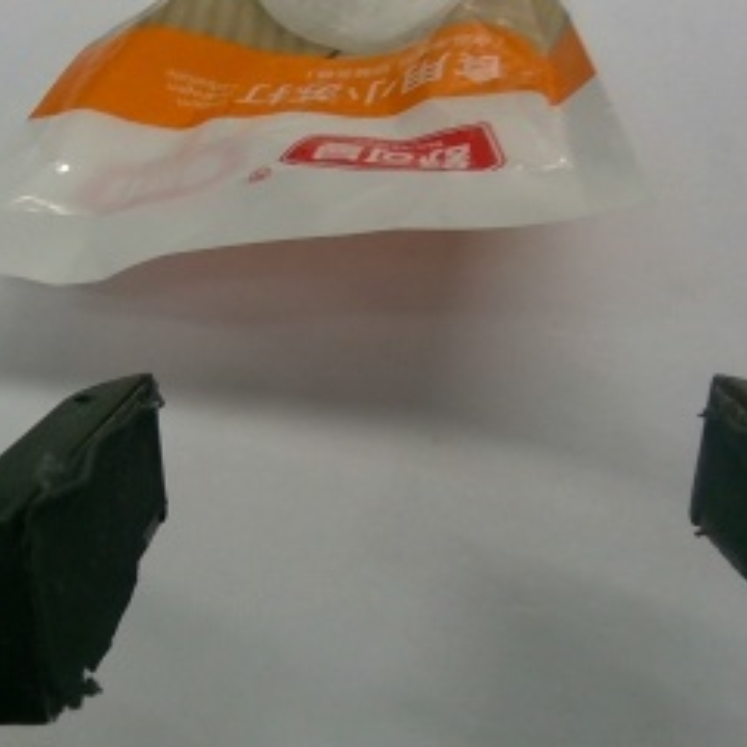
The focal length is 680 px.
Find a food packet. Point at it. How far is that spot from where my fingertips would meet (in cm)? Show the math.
Where the fingertips would meet: at (422, 412), depth: about 11.2 cm
Food packet: at (225, 132), depth: about 16.3 cm
Ahead = object depth - fingertip depth = 16.3 - 11.2 = 5.1 cm
Right of the fingertips: about -4.3 cm
Down from the fingertips: about -6.5 cm
Total distance = sqrt(ahead^2 + right^2 + down^2) = sqrt(5.1^2 + (-4.3)^2 + (-6.5)^2) = 9.3 cm
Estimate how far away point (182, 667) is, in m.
0.134
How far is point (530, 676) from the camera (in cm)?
13.1
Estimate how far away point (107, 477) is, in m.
0.079
